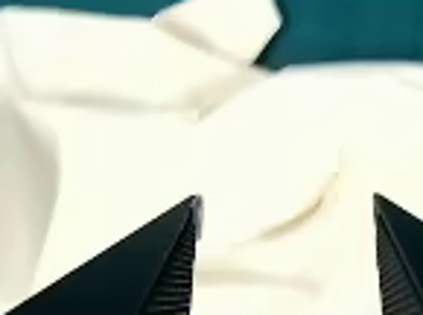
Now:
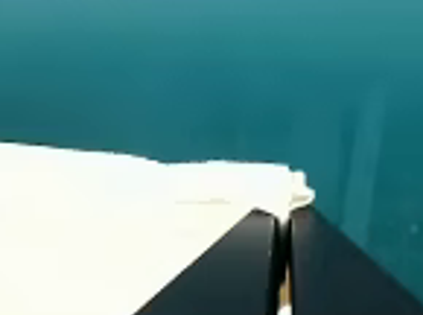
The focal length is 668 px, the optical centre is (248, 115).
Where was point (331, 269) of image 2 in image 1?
on the gripper
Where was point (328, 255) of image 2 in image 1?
on the gripper
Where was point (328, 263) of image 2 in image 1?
on the gripper
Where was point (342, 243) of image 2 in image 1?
on the gripper
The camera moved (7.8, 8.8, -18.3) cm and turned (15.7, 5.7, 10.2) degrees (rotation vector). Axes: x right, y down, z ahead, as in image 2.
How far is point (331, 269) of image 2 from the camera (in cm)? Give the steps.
Same point in image 1: it moves with the camera, so can't triangulate
Depth by eye ≈ 12.5 cm
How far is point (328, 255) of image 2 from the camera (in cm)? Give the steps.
Same point in image 1: it moves with the camera, so can't triangulate
Depth by eye ≈ 13.1 cm
